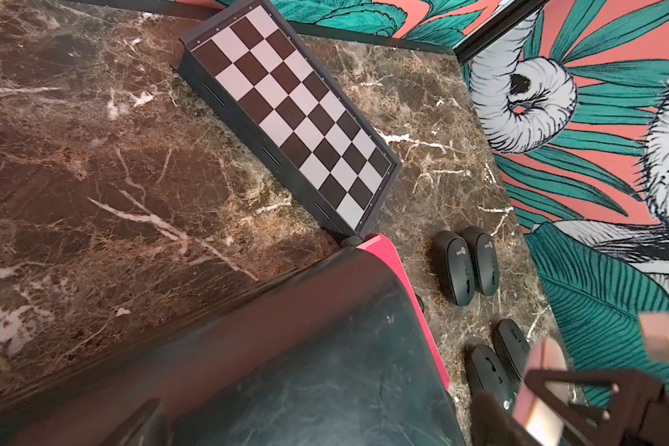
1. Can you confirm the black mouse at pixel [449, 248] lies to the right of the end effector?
Yes.
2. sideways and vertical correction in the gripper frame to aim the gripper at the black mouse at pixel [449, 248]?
Right 17.2cm, down 13.9cm.
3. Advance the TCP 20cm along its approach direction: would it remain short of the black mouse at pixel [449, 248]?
Yes.
